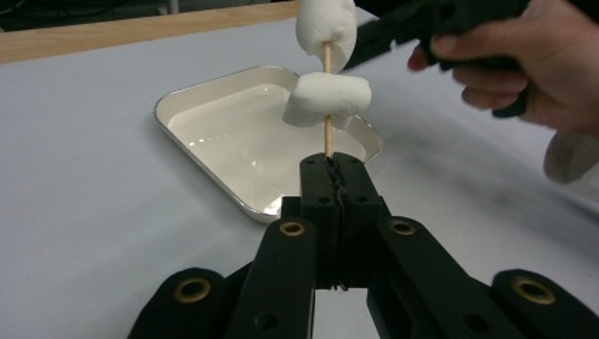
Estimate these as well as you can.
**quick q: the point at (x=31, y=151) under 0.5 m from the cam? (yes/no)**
yes

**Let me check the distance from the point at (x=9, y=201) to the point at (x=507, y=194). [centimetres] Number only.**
38.7

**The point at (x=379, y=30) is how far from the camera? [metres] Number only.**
0.210

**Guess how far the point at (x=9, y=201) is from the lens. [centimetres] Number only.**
18.1

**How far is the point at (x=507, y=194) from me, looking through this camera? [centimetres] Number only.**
29.1

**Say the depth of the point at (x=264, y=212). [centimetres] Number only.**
21.4

